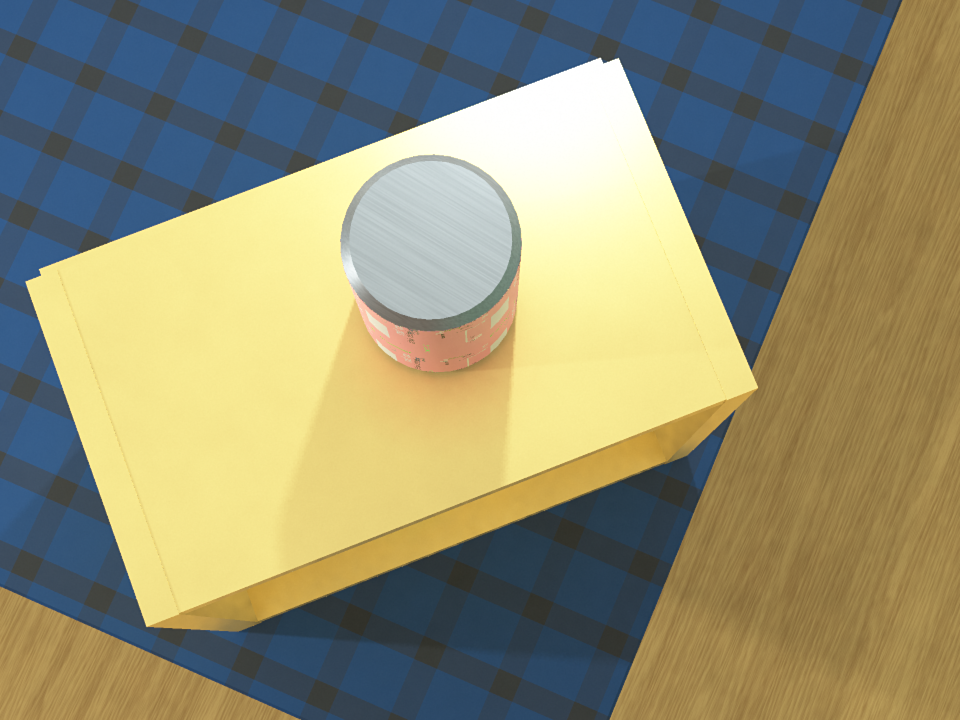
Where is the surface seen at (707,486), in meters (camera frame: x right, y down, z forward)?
(0.259, 0.144, 1.880)

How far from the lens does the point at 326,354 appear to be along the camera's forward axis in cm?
77.2

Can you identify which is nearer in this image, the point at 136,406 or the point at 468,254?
the point at 468,254

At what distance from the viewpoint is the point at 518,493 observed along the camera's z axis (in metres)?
1.022

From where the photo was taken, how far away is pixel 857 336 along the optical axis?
1909 mm

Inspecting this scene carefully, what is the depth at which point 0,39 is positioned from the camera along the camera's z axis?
109.1cm

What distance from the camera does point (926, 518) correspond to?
6.144ft

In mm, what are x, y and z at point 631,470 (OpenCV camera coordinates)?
(94, 69, 1024)

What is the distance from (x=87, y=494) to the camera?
3.409ft

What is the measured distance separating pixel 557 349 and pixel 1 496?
440 mm

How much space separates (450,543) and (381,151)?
1.029 ft

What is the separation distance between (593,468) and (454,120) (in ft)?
1.009

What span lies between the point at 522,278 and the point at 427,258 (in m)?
0.118

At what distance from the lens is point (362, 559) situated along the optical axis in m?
1.016

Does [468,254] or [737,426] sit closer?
[468,254]

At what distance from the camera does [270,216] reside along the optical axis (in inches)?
30.83

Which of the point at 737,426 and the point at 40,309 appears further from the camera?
the point at 737,426

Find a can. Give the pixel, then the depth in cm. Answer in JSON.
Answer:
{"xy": [433, 261], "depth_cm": 66.6}
